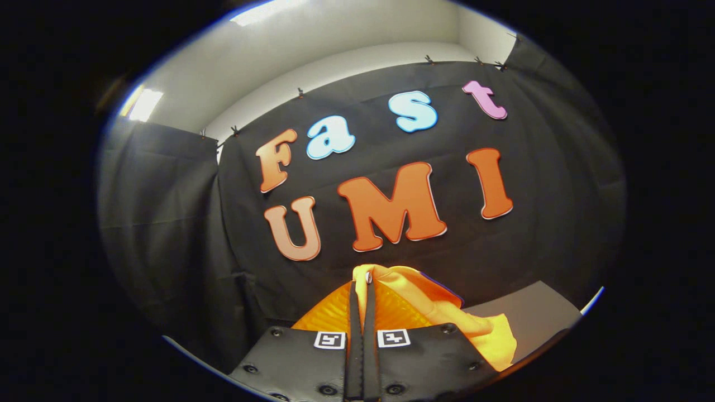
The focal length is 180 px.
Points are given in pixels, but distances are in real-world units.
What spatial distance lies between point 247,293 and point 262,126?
3.851ft

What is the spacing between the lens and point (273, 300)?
2.799ft

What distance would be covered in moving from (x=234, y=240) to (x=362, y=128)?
97.2 cm

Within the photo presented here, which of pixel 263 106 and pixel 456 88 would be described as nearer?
pixel 456 88

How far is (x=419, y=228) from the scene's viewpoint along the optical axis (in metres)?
0.689

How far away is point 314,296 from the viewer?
830 millimetres

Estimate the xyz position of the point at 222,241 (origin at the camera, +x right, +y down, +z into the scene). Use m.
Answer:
(-0.793, 0.216, 0.804)

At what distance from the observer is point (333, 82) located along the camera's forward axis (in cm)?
81.9

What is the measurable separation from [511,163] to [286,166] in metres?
1.087

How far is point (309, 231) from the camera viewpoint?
82.0 centimetres

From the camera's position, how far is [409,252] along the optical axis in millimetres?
701

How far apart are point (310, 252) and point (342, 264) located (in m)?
0.170

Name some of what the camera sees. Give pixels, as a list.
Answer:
- black cloth wall (167,234)
- grey tabletop (536,312)
- orange-yellow garment (447,312)

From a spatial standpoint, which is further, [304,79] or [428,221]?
[304,79]

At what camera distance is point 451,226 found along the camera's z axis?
25.81 inches

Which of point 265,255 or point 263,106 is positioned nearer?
point 265,255

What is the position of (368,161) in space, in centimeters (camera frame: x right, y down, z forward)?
(2.6, -22.6, 74.8)

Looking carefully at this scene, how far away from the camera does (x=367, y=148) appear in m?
0.757
